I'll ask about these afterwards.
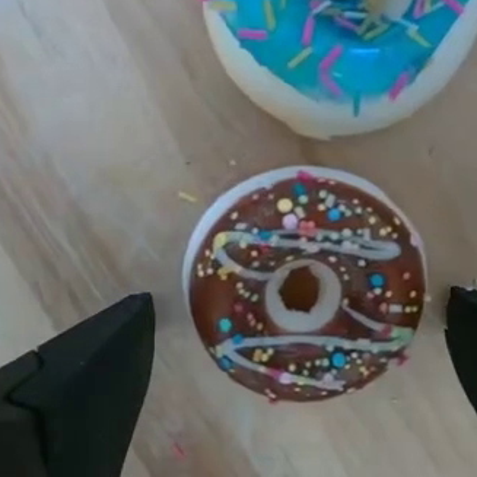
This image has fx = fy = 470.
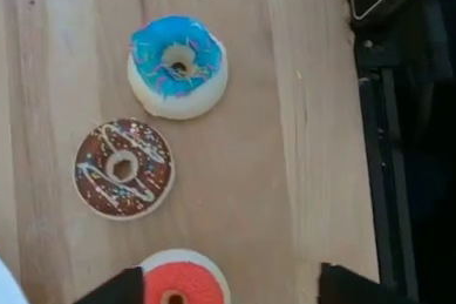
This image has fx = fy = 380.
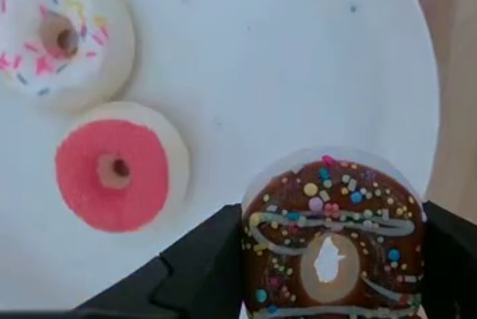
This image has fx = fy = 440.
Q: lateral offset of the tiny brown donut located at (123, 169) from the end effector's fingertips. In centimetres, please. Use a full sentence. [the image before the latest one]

With respect to the gripper tips, the lateral displacement of the tiny brown donut located at (123, 169) is 4.4 cm left.

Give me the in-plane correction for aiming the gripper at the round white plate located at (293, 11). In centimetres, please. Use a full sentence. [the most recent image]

Getting the TCP in line with the round white plate located at (293, 11) takes 0.6 cm left and 4.3 cm up.

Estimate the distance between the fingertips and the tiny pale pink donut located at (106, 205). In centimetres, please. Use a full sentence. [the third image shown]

The straight-line distance between the gripper tips and the tiny pale pink donut located at (106, 205) is 9.1 cm.

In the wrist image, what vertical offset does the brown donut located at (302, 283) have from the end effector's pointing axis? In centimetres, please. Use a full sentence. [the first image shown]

In the gripper frame, the vertical correction needed to align with the brown donut located at (302, 283) is 1.1 cm up.

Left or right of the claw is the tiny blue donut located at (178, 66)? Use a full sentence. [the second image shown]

Compared with the jaws, the tiny blue donut located at (178, 66) is off to the left.

